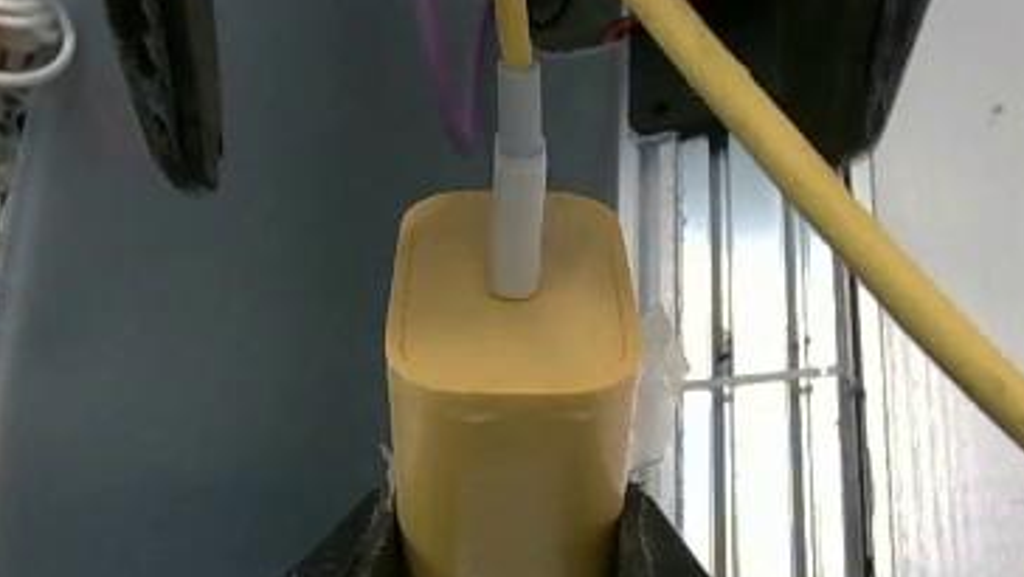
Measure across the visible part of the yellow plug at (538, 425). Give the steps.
Actual span ≈ 2.5 cm
Endpoints: (392, 425), (628, 425)
Apparent span = 628 − 392 = 236 px
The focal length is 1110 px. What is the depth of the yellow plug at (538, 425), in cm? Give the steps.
Distance = focal length × actual span ÷ apparent span = 1110 × 2.5 ÷ 236 = 11.8 cm
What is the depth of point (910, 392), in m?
0.381
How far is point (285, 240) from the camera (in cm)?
54.8
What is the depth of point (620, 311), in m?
0.122
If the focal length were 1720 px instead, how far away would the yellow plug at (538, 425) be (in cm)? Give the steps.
Distance = focal length × actual span ÷ apparent span = 1720 × 2.5 ÷ 236 = 18.2 cm
